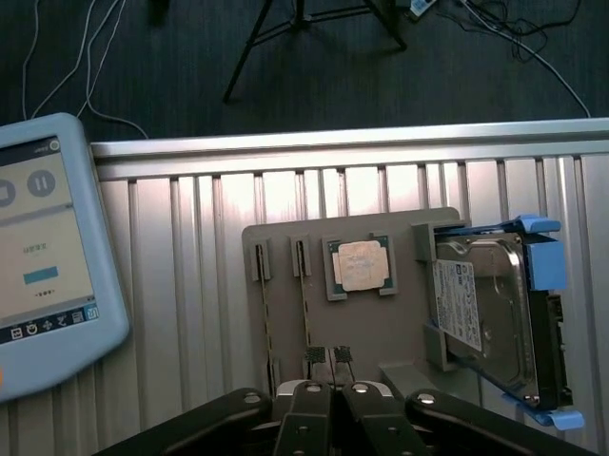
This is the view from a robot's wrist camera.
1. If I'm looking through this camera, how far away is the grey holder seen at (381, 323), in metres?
about 0.348 metres
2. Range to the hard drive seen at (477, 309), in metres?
about 0.256 metres
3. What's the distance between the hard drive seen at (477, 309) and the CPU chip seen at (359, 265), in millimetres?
about 109 millimetres
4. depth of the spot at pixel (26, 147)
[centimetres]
about 32.4 centimetres
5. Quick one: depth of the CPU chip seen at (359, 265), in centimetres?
about 33.7 centimetres
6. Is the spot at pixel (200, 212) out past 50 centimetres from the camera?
no
